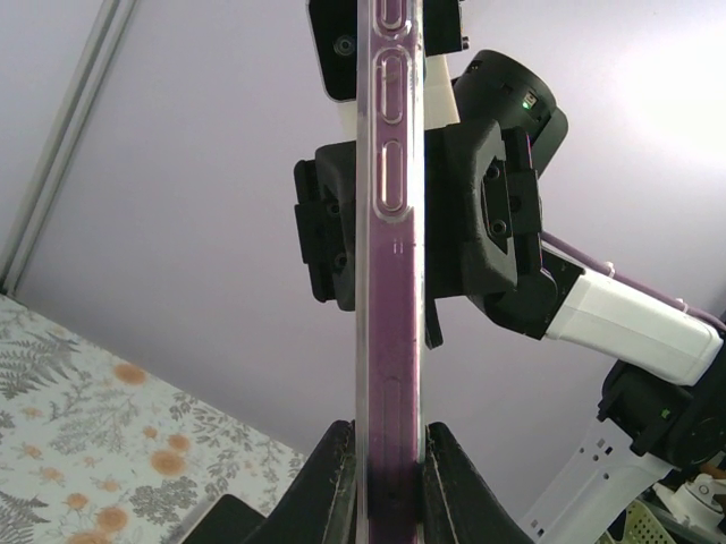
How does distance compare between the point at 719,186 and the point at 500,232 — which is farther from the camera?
the point at 719,186

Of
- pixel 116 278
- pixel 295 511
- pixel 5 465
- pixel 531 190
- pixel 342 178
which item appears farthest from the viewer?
pixel 116 278

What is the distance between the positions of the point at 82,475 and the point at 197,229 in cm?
36.6

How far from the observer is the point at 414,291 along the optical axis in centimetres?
7.8

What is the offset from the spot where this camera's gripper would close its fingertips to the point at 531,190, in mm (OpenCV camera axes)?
(68, -70, 117)

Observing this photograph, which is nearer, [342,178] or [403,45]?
[403,45]

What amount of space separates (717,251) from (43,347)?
97.7 centimetres

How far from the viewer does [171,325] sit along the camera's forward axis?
2.602 feet

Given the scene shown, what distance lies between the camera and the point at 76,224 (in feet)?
2.521

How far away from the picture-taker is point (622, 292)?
344mm

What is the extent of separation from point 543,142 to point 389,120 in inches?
9.17

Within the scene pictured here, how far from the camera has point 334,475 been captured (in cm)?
6.9

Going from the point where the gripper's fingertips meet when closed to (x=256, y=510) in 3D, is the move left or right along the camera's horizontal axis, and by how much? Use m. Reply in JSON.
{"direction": "left", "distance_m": 0.137}

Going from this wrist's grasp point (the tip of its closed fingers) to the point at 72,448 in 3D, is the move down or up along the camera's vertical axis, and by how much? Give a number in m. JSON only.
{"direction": "down", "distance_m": 0.164}

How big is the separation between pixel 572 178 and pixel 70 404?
0.732 metres

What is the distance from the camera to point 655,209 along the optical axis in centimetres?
70.0

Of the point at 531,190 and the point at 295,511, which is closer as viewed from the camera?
the point at 295,511

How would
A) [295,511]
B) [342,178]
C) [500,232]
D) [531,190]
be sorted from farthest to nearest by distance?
[531,190], [500,232], [342,178], [295,511]

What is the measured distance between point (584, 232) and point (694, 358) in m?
0.356

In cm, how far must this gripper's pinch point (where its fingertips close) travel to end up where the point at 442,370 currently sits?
71.1

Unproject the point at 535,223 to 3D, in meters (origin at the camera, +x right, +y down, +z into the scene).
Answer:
(0.077, -0.021, 0.214)

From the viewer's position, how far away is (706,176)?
68.6 cm

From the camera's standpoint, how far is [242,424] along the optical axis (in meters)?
0.753

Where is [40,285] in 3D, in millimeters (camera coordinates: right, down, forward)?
(-511, 21, 791)

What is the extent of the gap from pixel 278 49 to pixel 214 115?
13.2 cm

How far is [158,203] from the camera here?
0.755 metres

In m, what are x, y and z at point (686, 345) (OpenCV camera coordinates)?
(0.259, 0.059, 0.380)
